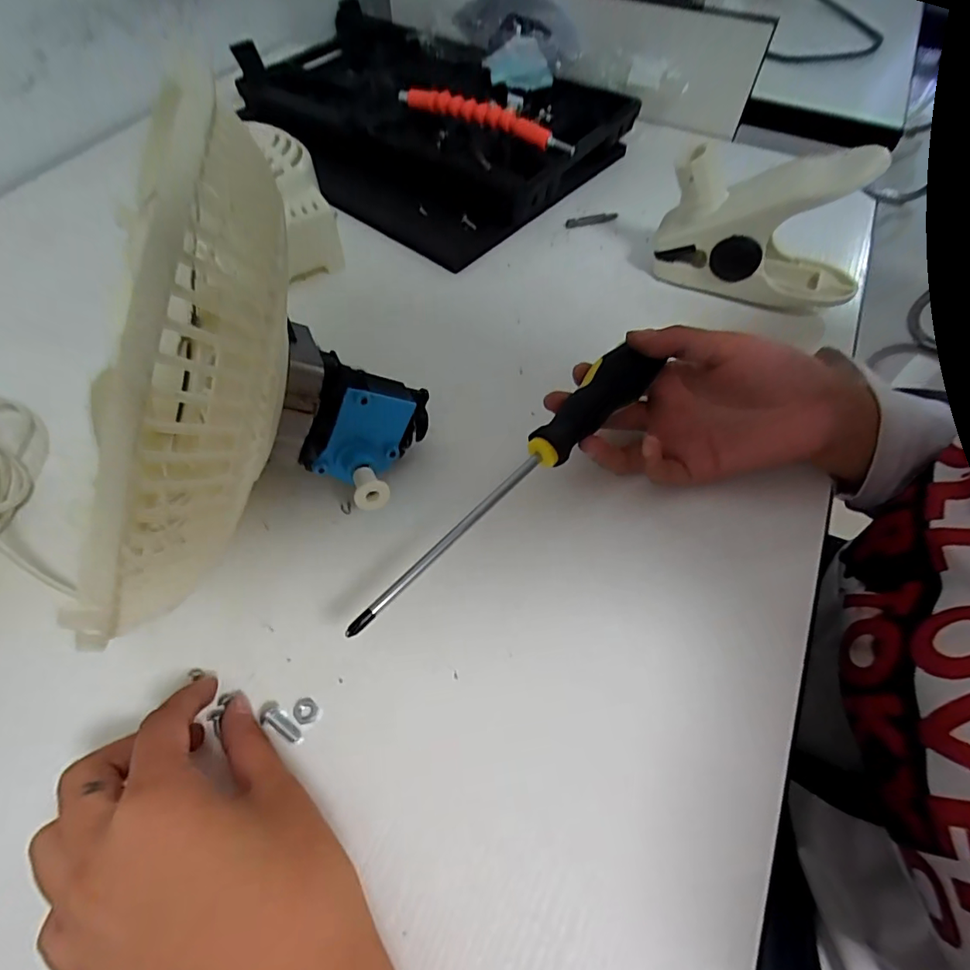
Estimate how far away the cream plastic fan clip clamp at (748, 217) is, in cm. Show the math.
Edges: (675, 168), (888, 168)
True size ≈ 14.9 cm
Size in the image = 888 - 675 = 213 px
Focal length ≈ 530 px
Distance from the camera = focal length · true size / size in the image = 530 · 14.9 / 213 = 37.1 cm
